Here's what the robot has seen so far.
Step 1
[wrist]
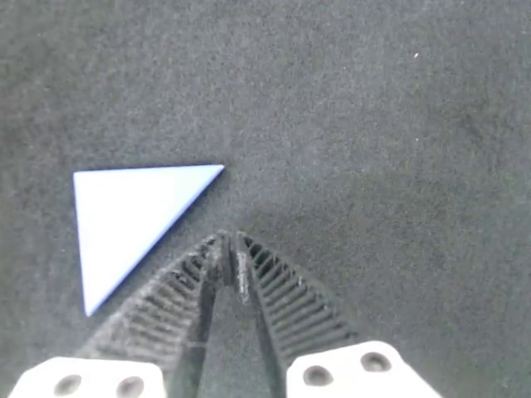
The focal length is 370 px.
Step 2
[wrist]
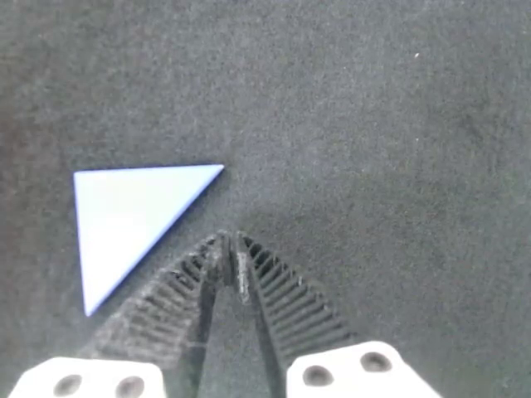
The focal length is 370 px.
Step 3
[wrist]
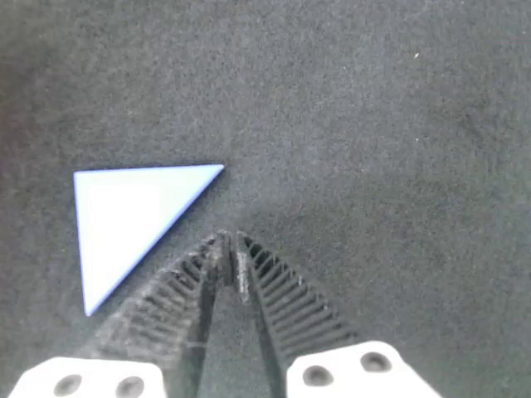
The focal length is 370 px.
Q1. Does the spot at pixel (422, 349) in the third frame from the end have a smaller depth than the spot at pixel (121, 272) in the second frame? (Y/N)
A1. N.

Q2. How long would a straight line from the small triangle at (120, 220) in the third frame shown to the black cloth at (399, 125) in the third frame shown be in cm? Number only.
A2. 10.9

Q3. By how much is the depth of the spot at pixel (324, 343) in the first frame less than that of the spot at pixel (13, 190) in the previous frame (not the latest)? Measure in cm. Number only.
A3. 4.5

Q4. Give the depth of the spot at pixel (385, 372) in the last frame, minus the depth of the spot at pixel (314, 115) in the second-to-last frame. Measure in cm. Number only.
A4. -6.7

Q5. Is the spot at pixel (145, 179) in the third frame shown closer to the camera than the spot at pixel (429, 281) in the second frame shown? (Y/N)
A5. Y.

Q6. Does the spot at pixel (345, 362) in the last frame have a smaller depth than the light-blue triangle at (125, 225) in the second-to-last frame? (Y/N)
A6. Y.

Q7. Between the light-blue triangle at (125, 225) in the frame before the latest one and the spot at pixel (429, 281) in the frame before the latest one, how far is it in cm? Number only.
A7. 11.9

